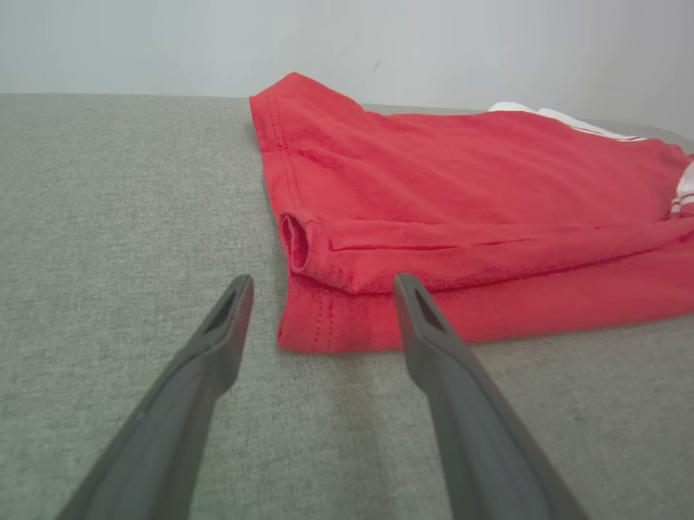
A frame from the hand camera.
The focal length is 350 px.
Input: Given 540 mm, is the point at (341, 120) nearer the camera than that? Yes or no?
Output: yes
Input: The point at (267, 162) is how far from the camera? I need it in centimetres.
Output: 21.3 cm
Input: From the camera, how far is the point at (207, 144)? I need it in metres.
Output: 0.227 m
